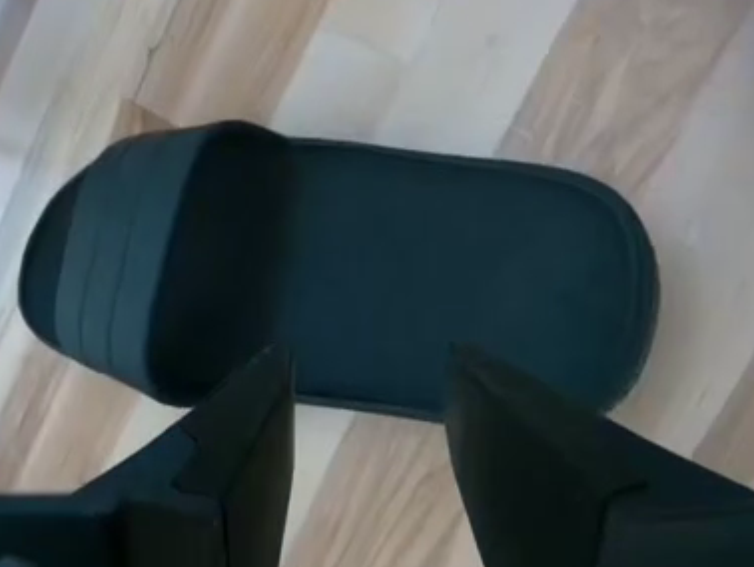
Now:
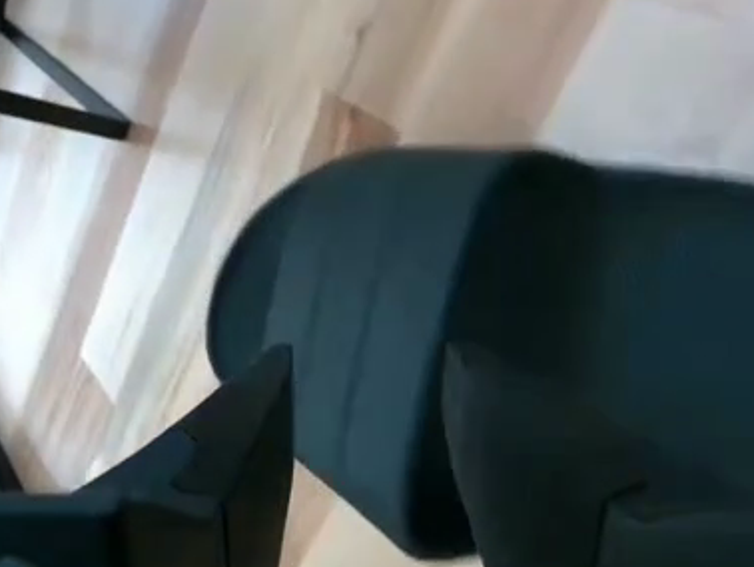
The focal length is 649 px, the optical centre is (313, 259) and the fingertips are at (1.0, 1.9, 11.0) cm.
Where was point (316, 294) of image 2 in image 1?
[93, 246]
